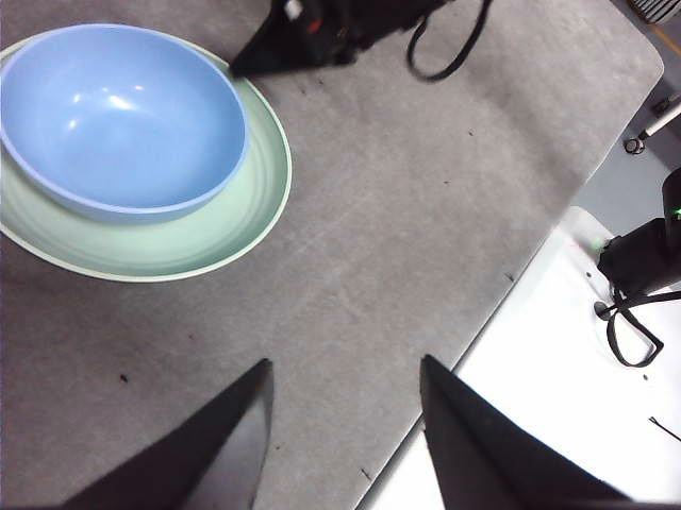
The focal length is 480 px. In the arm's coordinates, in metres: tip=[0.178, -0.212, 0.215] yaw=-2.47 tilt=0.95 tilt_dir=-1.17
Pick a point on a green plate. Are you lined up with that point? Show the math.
Green plate: pixel (187, 247)
Spot straight below the gripper: (231, 472)
Offset right in the image: about -0.047 m
Offset up in the image: about 0.131 m
Image right, in the arm's axes = (cos(yaw), sin(yaw)) = (cos(-2.47), sin(-2.47)) = (-0.783, -0.622)
Image up, in the arm's axes = (-sin(yaw), cos(yaw)) = (0.622, -0.783)
Move = offset right * image right + offset up * image up = -0.047 * (-0.783, -0.622) + 0.131 * (0.622, -0.783) = (0.118, -0.073) m
New position = tip + move = (0.178, -0.212) + (0.118, -0.073) = (0.296, -0.285) m
Distance to move = sqrt(0.118^2 + (-0.073)^2) = 0.139 m
Lined up (within 0.02 m)? 0.139 >= 0.02, so no
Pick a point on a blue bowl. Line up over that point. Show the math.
Blue bowl: pixel (123, 124)
Spot straight below the gripper: (231, 472)
Offset right in the image: about -0.104 m
Offset up in the image: about 0.215 m
Image right, in the arm's axes = (cos(yaw), sin(yaw)) = (cos(-2.47), sin(-2.47)) = (-0.783, -0.622)
Image up, in the arm's axes = (-sin(yaw), cos(yaw)) = (0.622, -0.783)
Move = offset right * image right + offset up * image up = -0.104 * (-0.783, -0.622) + 0.215 * (0.622, -0.783) = (0.215, -0.104) m
New position = tip + move = (0.178, -0.212) + (0.215, -0.104) = (0.393, -0.316) m
Distance to move = sqrt(0.215^2 + (-0.104)^2) = 0.239 m
Lined up to begin with (within 0.02 m)? 0.239 >= 0.02, so no
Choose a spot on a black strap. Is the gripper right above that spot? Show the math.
Black strap: pixel (623, 305)
Spot straight below the gripper: (231, 472)
Offset right in the image: about 0.347 m
Offset up in the image: about 0.159 m
Image right, in the arm's axes = (cos(yaw), sin(yaw)) = (cos(-2.47), sin(-2.47)) = (-0.783, -0.622)
Image up, in the arm's axes = (-sin(yaw), cos(yaw)) = (0.622, -0.783)
Move = offset right * image right + offset up * image up = 0.347 * (-0.783, -0.622) + 0.159 * (0.622, -0.783) = (-0.173, -0.340) m
New position = tip + move = (0.178, -0.212) + (-0.173, -0.340) = (0.005, -0.552) m
Distance to move = sqrt((-0.173)^2 + (-0.340)^2) = 0.381 m
Lined up (within 0.02 m)? 0.381 >= 0.02, so no
